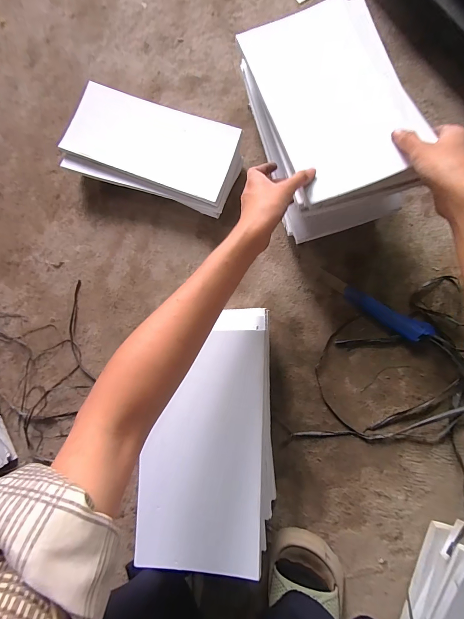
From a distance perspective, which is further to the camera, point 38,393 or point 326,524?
point 38,393

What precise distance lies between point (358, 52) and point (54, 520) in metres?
0.547

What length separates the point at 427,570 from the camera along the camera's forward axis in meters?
0.393

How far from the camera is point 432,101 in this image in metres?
0.454

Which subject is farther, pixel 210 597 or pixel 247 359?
pixel 210 597

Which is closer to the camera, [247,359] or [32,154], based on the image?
[247,359]

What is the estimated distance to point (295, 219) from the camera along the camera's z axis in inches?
16.06

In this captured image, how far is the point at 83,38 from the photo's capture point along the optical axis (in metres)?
0.552

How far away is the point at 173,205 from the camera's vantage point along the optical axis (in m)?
0.492

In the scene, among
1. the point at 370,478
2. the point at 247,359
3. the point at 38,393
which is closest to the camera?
the point at 247,359

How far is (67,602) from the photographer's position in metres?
0.138

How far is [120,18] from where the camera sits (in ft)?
1.788

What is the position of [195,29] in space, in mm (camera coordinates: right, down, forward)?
(-66, -506, 524)

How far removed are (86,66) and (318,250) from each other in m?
0.557

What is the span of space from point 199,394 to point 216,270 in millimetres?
178

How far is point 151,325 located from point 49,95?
58.9 centimetres

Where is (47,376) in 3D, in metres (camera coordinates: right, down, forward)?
(-0.323, 0.117, 0.506)

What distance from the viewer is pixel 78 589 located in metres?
0.143

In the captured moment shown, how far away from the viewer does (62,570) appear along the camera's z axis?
5.55 inches

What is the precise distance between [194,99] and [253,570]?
697 millimetres

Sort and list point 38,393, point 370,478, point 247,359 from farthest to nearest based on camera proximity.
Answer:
point 38,393, point 370,478, point 247,359

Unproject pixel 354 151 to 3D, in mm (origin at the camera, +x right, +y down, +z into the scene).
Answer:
(143, -186, 340)

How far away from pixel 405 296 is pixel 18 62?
83.1 cm
